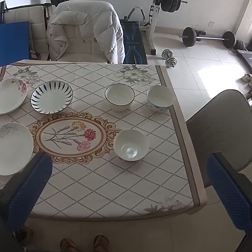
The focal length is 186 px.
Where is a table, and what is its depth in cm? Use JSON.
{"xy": [100, 181], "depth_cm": 54.5}
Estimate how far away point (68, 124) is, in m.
0.667
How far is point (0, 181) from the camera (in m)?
0.477
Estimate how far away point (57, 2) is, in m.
1.759
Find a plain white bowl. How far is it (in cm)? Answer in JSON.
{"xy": [131, 144], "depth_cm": 63.0}
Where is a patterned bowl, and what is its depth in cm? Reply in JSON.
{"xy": [160, 99], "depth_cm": 75.5}
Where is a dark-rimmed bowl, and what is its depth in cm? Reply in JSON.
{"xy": [119, 96], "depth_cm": 75.6}
